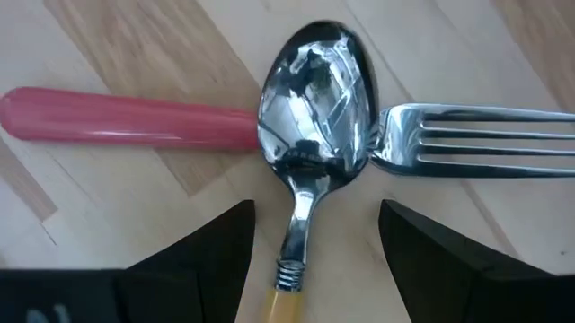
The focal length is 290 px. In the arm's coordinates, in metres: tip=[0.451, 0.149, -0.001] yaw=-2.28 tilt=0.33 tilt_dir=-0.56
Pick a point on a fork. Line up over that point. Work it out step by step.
Fork: at (135, 117)
Spot straight below the gripper: (318, 212)
Gap right in the image ≈ -0.061 m
Gap up in the image ≈ 0.034 m
Image right, in the arm's axes = (cos(yaw), sin(yaw)) = (cos(-2.28), sin(-2.28)) = (-0.651, -0.759)
Image up, in the arm's axes = (-sin(yaw), cos(yaw)) = (0.759, -0.651)
Move = gap right · image right + gap up · image up = -0.061 · (-0.651, -0.759) + 0.034 · (0.759, -0.651) = (0.066, 0.024) m
Goal = tip + move = (0.451, 0.149) + (0.066, 0.024) = (0.517, 0.173) m
Distance to move = √(0.066² + 0.024²) = 0.070 m
Lined up before the move (within 0.02 m)? 0.070 ≥ 0.02, so no
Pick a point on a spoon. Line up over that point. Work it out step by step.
Spoon: at (314, 117)
Spot straight below the gripper: (318, 212)
Gap right in the image ≈ -0.002 m
Gap up in the image ≈ 0.034 m
Image right, in the arm's axes = (cos(yaw), sin(yaw)) = (cos(-2.28), sin(-2.28)) = (-0.651, -0.759)
Image up, in the arm's axes = (-sin(yaw), cos(yaw)) = (0.759, -0.651)
Move = gap right · image right + gap up · image up = -0.002 · (-0.651, -0.759) + 0.034 · (0.759, -0.651) = (0.027, -0.021) m
Goal = tip + move = (0.451, 0.149) + (0.027, -0.021) = (0.478, 0.128) m
Distance to move = √(0.027² + (-0.021)²) = 0.034 m
Lined up before the move (within 0.02 m)? 0.034 ≥ 0.02, so no
